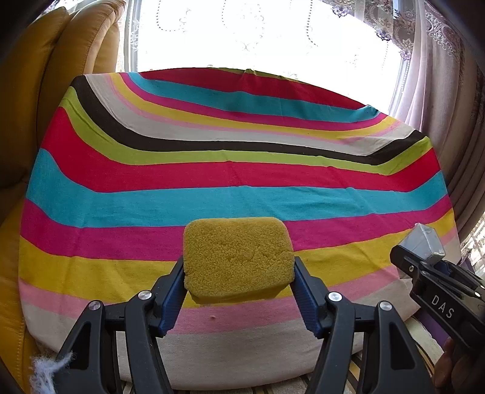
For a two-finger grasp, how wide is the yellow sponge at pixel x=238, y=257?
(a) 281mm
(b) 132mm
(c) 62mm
(c)
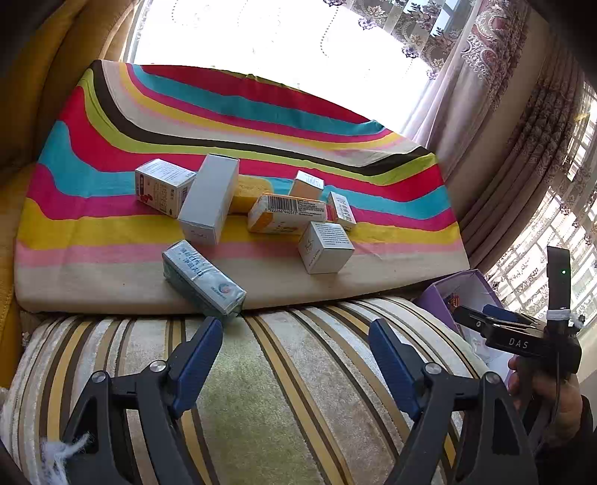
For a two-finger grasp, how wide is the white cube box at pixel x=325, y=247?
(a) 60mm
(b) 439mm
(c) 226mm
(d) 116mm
(a)
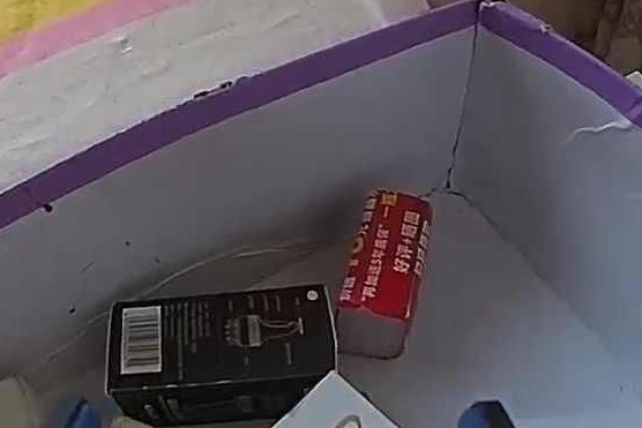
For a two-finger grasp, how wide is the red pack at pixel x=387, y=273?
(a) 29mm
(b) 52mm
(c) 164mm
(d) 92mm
(a)
